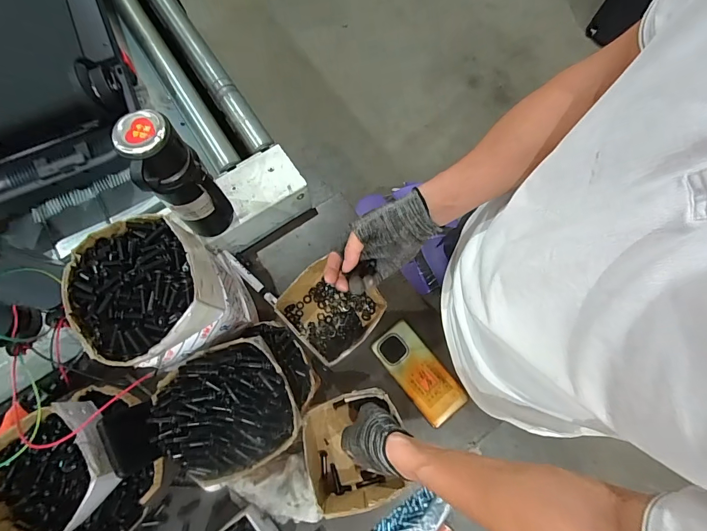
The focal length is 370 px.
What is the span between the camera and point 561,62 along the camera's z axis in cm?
171.0

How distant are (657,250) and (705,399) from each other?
0.079m

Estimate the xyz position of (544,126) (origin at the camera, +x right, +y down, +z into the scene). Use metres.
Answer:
(0.195, -0.143, 0.387)

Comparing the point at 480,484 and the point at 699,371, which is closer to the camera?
the point at 699,371

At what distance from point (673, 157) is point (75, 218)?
0.766 meters

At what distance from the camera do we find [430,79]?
5.138 ft

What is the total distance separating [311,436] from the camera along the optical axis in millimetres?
602

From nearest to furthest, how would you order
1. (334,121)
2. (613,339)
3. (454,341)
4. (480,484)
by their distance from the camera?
(613,339) < (480,484) < (454,341) < (334,121)

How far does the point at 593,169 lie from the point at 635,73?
70mm

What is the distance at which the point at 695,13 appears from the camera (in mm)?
231

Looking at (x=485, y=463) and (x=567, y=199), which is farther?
(x=485, y=463)

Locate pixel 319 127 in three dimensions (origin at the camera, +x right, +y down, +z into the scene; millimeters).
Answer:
(-141, -560, 1491)

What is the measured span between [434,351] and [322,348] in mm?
192

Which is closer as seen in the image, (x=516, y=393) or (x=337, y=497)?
(x=516, y=393)

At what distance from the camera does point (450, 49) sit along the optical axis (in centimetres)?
160.3

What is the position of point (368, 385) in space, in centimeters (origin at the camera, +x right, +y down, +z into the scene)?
(2.4, 19.9, 62.5)

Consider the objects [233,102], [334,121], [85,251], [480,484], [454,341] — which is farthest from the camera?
[334,121]

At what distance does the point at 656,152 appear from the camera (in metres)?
0.232

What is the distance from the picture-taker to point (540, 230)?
1.118 ft

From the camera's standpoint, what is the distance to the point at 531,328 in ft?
1.095

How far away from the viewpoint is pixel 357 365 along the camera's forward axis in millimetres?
629

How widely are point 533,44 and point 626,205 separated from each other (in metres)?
1.847

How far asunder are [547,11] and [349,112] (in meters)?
1.076
